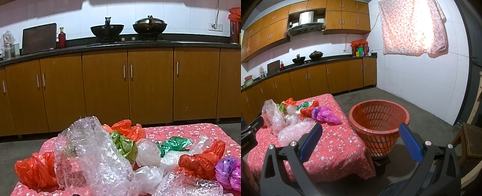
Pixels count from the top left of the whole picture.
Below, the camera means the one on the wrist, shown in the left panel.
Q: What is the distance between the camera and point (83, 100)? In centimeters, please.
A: 183.0 cm
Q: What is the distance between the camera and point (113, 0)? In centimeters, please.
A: 214.5 cm
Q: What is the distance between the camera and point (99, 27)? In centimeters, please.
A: 184.6 cm
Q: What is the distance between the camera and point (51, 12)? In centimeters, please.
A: 218.9 cm
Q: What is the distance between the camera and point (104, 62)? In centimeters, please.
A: 175.2 cm
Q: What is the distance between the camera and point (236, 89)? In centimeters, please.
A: 176.1 cm
